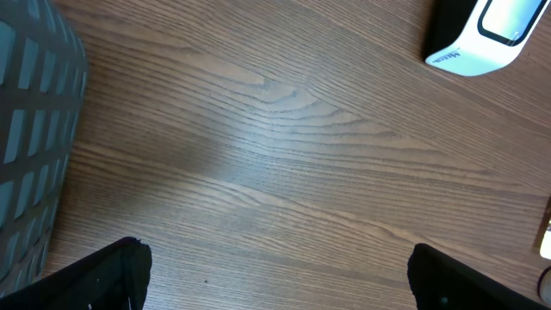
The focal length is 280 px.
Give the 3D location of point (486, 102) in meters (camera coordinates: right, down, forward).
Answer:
(0.303, -0.077, 0.399)

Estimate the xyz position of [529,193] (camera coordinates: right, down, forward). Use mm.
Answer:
(409, 60, 447)

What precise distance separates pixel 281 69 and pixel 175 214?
0.196m

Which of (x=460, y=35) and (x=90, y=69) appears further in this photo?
(x=460, y=35)

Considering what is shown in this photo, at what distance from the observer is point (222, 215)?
0.313 metres

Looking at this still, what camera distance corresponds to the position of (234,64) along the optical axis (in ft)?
0.972

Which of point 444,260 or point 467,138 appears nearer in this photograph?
point 444,260

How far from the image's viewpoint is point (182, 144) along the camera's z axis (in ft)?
0.958

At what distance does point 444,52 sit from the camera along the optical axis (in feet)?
1.065

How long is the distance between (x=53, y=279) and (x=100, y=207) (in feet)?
0.817

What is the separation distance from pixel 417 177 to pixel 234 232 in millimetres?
256

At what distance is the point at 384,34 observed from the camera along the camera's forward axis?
340 millimetres

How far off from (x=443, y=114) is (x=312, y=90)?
0.642ft

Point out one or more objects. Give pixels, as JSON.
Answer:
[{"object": "dark mesh basket", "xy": [34, 147]}]

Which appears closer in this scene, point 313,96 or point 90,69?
point 90,69

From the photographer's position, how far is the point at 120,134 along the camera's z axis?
275 millimetres

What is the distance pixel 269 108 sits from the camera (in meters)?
0.312

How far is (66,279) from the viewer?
0.210ft
